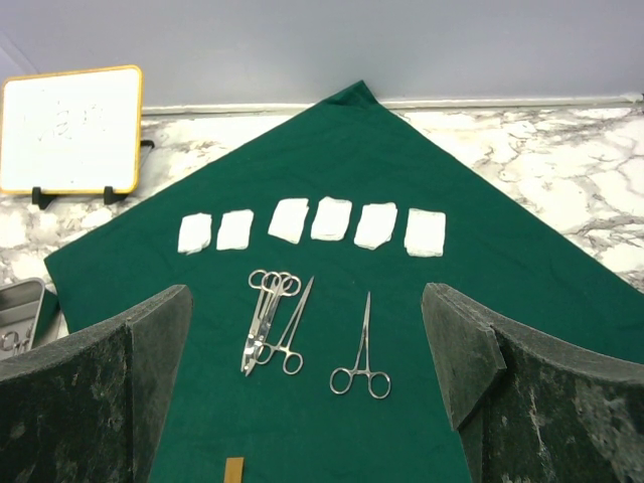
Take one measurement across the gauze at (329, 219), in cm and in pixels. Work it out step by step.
Real span: about 5.0 cm
Edge pixels: (315, 216), (348, 223)
Apparent span = sqrt((348 - 315)^2 + (223 - 216)^2) = 34 px
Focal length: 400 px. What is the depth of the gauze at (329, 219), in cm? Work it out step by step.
Distance = focal length * real span / apparent span = 400 * 5.0 / 34 = 58.8 cm
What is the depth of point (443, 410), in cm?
40.0
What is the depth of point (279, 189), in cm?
61.4
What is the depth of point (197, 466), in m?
0.413
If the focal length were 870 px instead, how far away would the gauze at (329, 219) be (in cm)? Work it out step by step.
Distance = focal length * real span / apparent span = 870 * 5.0 / 34 = 127.9 cm
